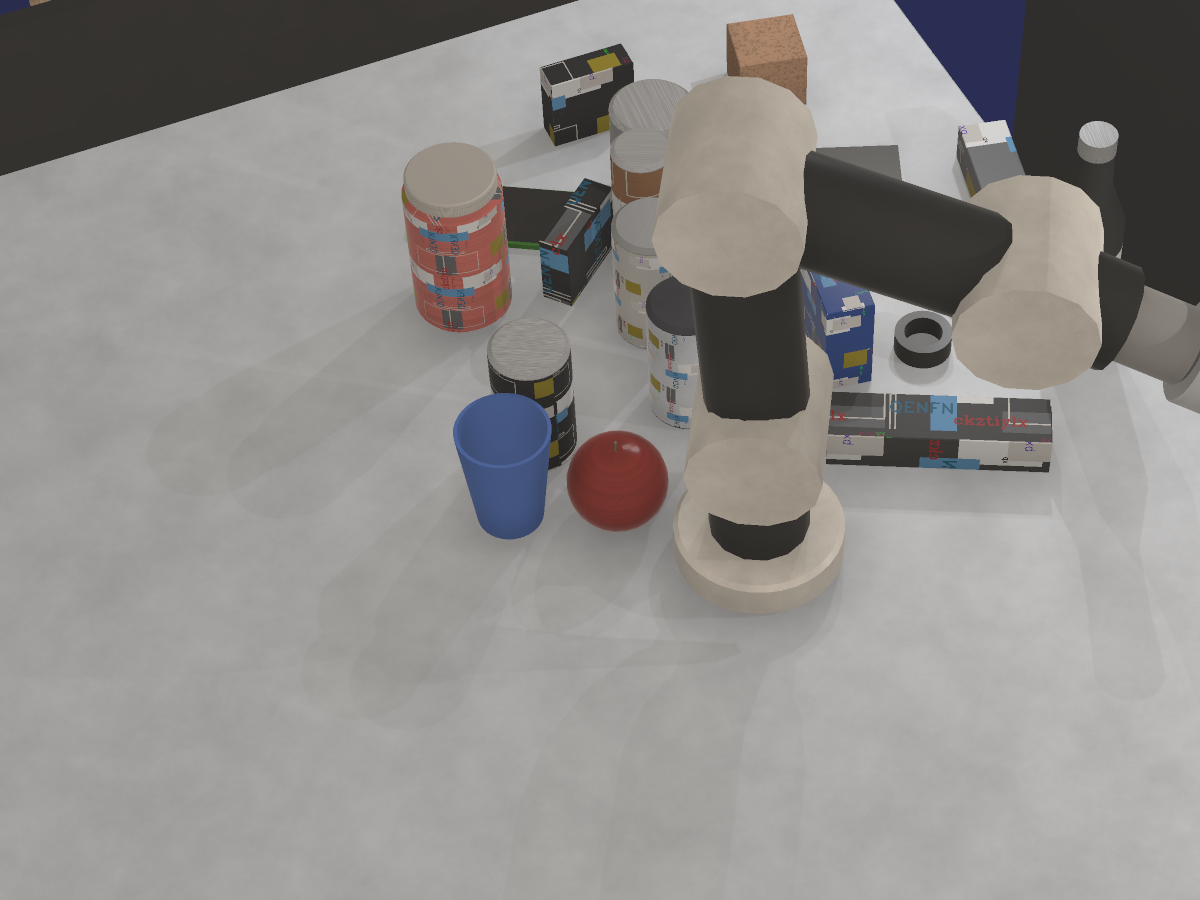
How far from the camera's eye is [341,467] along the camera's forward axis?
2291 mm

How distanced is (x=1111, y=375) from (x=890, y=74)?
0.405 metres

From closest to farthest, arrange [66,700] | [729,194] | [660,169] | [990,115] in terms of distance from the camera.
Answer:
[729,194], [66,700], [660,169], [990,115]

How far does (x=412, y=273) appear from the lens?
236.0 cm

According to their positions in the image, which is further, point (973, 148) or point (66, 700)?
point (973, 148)

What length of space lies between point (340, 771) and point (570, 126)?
0.692 metres

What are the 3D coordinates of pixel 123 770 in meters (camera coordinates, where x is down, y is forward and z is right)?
(0.241, 2.108, -0.358)

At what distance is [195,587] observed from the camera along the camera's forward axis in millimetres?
2217

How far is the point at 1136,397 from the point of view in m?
2.305

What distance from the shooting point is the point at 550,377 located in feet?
7.190

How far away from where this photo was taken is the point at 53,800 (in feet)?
6.868

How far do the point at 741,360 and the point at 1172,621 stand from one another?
1.394ft

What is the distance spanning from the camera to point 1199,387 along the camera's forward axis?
6.434 feet

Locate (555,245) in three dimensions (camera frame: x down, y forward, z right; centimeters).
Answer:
(-17.1, 234.8, -3.7)

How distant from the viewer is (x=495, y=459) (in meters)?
2.241

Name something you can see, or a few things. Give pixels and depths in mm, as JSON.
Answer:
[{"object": "box", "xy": [769, 52], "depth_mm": 2505}, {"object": "cup", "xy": [505, 461], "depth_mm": 2245}]

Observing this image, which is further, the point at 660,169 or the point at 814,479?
the point at 660,169

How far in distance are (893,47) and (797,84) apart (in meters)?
0.122
